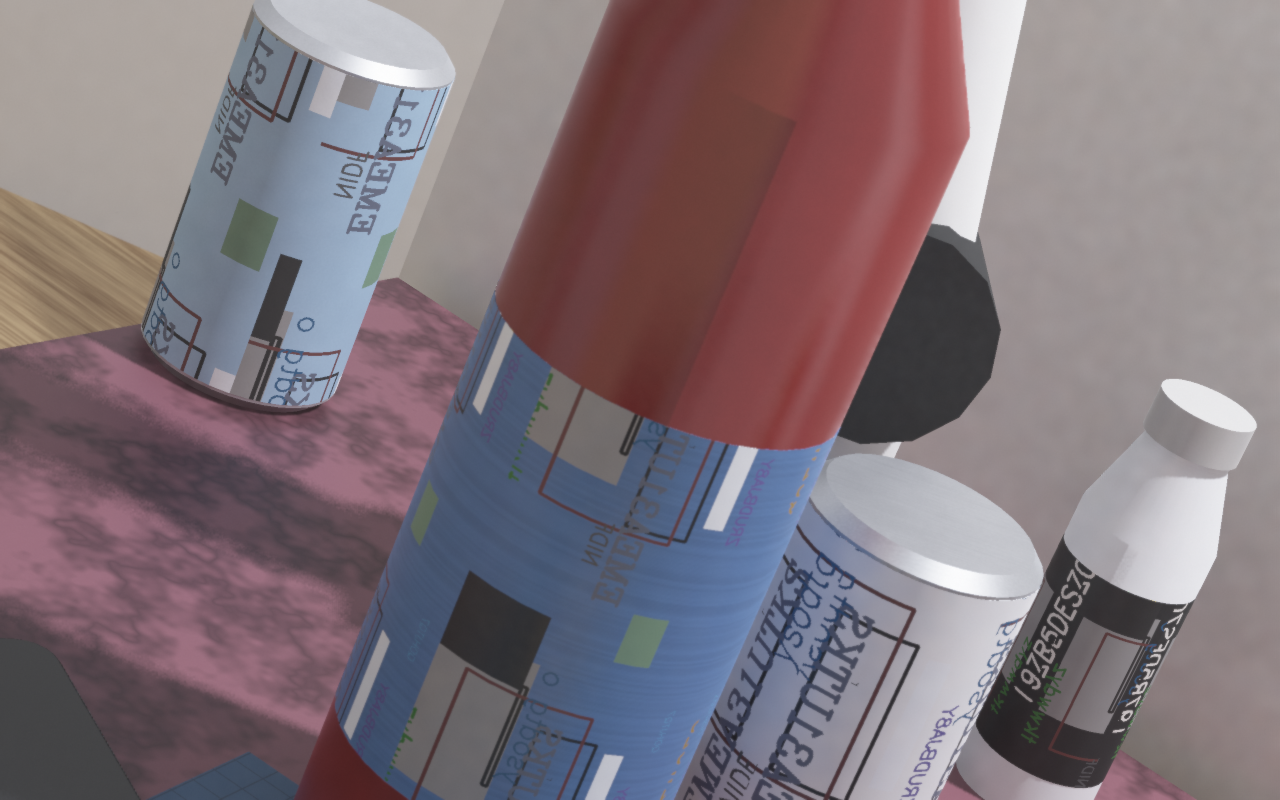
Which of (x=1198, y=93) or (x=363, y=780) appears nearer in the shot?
(x=363, y=780)

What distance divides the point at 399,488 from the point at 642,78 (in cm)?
33.1

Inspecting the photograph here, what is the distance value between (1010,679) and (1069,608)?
3.2 centimetres

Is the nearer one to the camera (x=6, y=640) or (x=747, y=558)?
(x=747, y=558)

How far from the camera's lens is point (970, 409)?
109.6cm

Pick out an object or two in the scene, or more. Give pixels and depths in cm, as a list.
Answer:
- can (296, 200): 101.2 cm

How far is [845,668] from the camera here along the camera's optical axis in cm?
82.9

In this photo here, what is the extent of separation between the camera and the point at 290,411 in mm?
1053

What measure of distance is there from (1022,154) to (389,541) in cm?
24.6

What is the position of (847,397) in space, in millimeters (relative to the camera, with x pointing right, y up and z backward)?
(48, 1, -768)

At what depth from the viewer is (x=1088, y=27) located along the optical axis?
105.5 cm

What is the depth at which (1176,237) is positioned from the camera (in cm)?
104.9

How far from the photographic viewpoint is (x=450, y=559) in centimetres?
77.3

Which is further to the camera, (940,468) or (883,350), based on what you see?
(940,468)

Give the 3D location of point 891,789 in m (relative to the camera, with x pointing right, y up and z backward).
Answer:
(0.064, -0.099, -0.844)

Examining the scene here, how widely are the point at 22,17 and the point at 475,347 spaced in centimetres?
270.9

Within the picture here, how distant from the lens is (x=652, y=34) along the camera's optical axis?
72.6 centimetres

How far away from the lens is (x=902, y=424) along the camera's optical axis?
89.6 centimetres
